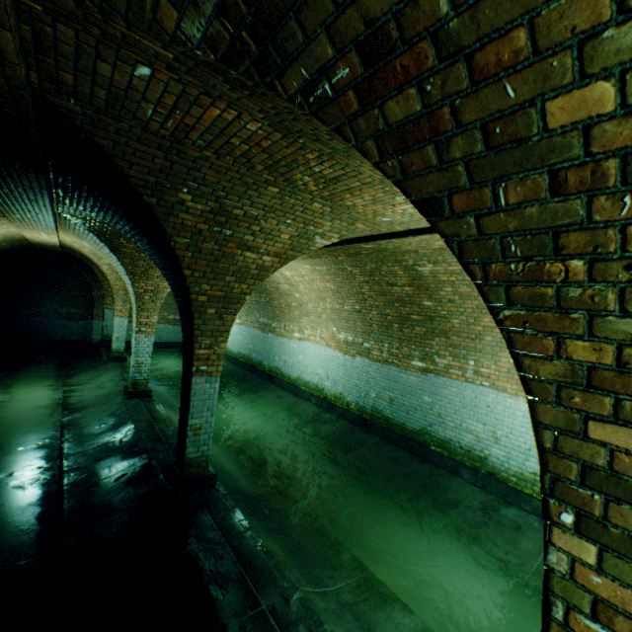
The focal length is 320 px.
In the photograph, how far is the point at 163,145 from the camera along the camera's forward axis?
109 inches

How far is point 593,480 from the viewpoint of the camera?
1.11 metres

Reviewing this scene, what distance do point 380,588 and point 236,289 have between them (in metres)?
4.42

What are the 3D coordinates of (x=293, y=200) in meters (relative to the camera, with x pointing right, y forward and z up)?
(-0.27, 3.78, 1.38)

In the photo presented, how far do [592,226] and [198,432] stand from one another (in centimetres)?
528

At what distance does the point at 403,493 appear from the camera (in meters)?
6.18

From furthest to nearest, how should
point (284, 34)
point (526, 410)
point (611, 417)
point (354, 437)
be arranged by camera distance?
point (354, 437) → point (526, 410) → point (284, 34) → point (611, 417)

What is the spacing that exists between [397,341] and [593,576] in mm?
6835

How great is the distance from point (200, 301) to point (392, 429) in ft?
18.8

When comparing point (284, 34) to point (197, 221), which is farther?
point (197, 221)

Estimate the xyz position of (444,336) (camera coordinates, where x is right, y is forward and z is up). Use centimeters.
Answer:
(279, 684, -44)

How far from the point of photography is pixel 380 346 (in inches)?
327

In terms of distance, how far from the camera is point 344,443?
8.04 m

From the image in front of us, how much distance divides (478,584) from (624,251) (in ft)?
17.7

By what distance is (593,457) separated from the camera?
1103mm

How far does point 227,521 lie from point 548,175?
5.11m

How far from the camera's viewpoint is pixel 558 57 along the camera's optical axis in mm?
770

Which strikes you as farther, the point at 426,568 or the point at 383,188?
the point at 426,568

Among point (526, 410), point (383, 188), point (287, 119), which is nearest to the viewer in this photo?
point (287, 119)

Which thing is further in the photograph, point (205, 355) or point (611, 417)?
point (205, 355)

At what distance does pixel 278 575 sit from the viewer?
142 inches

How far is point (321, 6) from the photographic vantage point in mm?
998

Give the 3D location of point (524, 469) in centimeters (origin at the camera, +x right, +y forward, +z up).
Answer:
(372, 563, -274)
